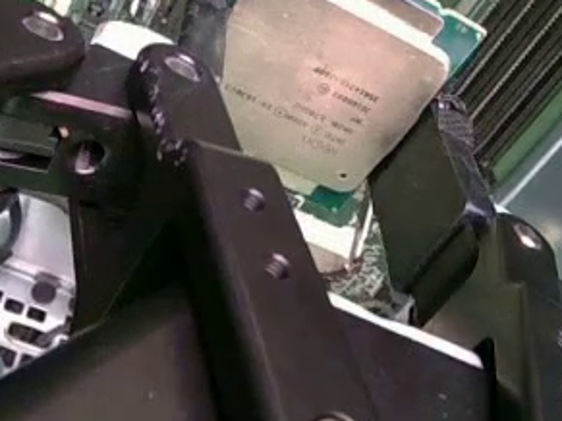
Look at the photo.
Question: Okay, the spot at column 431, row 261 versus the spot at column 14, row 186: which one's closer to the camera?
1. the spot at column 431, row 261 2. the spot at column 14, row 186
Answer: 2. the spot at column 14, row 186

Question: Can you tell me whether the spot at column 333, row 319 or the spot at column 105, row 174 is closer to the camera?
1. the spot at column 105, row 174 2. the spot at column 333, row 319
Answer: 2. the spot at column 333, row 319

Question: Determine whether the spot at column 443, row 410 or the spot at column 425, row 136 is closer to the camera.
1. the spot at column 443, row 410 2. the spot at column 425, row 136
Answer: 1. the spot at column 443, row 410

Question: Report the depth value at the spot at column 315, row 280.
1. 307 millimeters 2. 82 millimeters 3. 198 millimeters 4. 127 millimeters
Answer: 2. 82 millimeters

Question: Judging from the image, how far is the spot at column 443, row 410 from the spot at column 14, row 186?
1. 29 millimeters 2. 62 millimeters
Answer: 2. 62 millimeters

